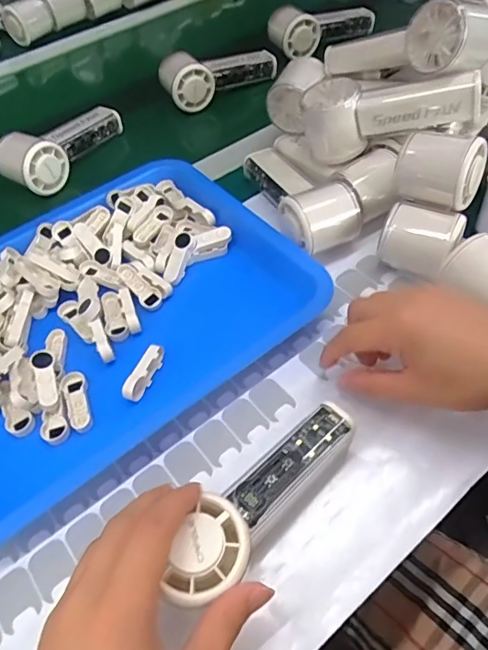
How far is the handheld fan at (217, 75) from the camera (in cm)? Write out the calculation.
Opposite edges: (158, 76), (276, 74)
True size ≈ 15.4 cm
Size in pixels = √((276 − 158)² + (76 − 74)²) = 118 px
Focal length ≈ 490 px
Distance from the camera = focal length × true size / size in pixels = 490 × 15.4 / 118 = 63.9 cm
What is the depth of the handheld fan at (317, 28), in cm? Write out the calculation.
Opposite edges: (267, 31), (372, 31)
True size ≈ 14.9 cm
Size in pixels = 372 − 267 = 105 px
Distance from the camera = focal length × true size / size in pixels = 490 × 14.9 / 105 = 69.5 cm
